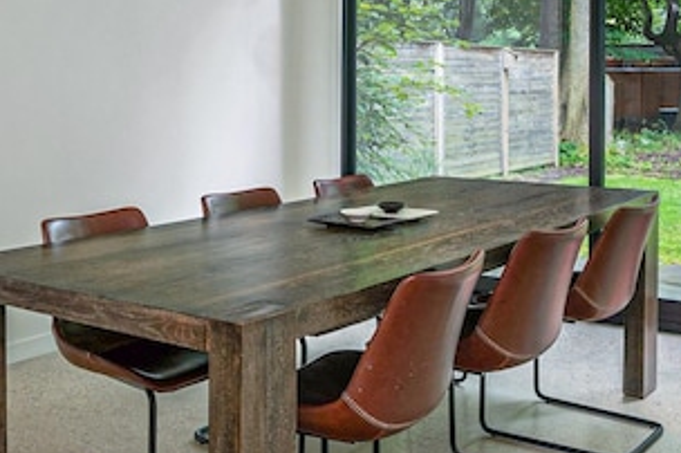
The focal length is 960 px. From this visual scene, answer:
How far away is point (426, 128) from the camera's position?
5.56 meters

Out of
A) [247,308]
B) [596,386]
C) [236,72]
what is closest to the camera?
[247,308]

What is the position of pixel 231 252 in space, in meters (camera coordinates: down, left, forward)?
(0.07, 0.29, 2.60)

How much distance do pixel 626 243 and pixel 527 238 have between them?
2.46 feet

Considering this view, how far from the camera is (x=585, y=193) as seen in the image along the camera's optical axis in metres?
3.89

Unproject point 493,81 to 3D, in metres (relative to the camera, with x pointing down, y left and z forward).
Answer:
(-0.81, -0.85, 5.29)

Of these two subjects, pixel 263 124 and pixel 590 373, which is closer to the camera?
pixel 590 373

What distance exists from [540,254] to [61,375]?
2.33 meters

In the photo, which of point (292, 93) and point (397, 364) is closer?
point (397, 364)

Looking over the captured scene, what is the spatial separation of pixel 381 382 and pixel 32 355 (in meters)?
2.65

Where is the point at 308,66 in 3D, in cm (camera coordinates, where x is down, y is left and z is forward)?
(-97, 20, 572)

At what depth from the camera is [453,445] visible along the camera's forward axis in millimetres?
3195

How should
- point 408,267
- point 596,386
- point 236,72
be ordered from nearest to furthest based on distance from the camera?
point 408,267, point 596,386, point 236,72

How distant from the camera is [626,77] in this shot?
4777 millimetres

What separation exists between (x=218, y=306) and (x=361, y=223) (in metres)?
1.08

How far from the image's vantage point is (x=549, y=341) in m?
2.86

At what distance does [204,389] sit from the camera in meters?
3.96

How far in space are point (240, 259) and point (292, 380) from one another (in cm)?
63

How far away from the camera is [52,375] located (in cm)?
408

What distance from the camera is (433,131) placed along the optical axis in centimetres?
555

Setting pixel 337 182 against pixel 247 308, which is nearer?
pixel 247 308

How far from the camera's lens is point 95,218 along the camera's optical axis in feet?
9.71

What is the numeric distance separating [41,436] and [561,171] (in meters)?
2.95
